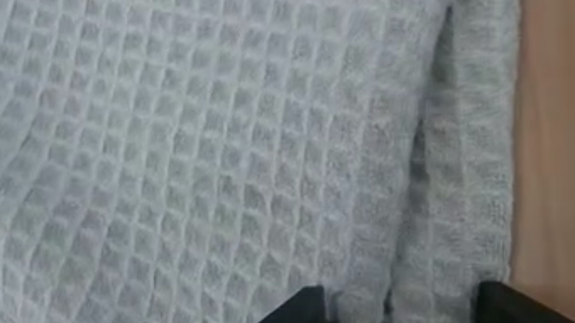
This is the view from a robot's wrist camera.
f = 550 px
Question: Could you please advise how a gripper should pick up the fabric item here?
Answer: Pinch a raised fold of the fabric gently between the fingers and lift it slowly.

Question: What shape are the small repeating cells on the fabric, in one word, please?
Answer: Square

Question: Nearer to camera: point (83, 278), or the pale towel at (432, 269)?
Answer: the pale towel at (432, 269)

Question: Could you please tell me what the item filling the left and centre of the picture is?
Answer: It is a pale grey-blue towel with a waffle texture.

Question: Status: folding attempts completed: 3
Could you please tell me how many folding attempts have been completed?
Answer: 3 attempts

